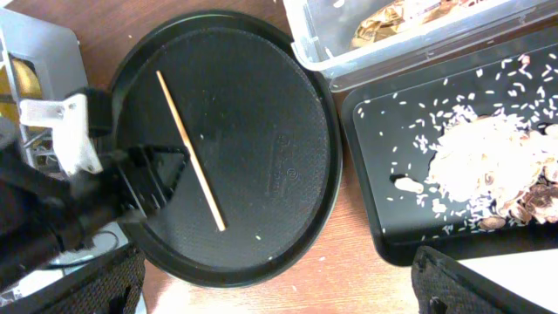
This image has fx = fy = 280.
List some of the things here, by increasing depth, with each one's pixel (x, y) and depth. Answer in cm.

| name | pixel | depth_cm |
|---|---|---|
| black rectangular tray | [382, 120] | 31.8 |
| clear plastic container | [323, 30] | 32.9 |
| round black tray | [159, 253] | 41.8 |

